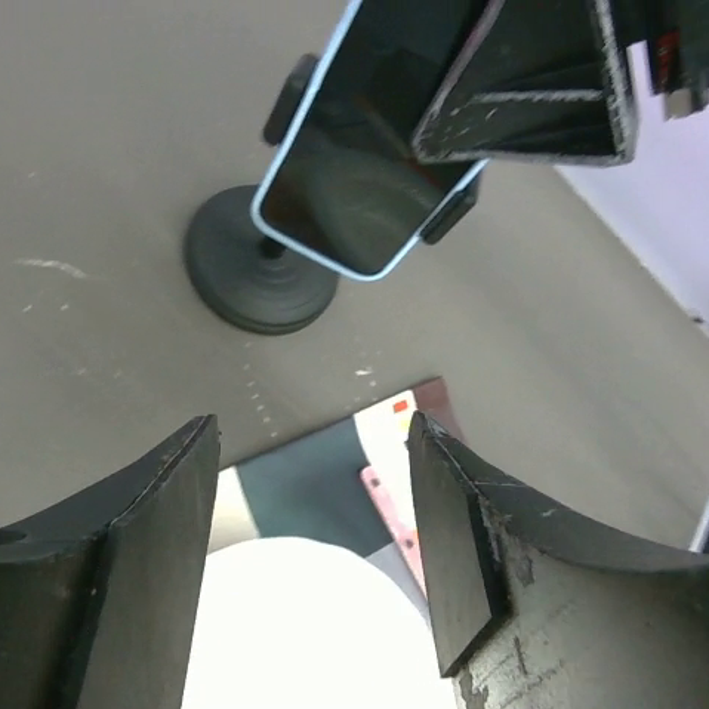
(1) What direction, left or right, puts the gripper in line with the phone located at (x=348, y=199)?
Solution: right
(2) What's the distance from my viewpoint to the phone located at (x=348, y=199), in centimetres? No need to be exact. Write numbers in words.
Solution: twenty-eight centimetres
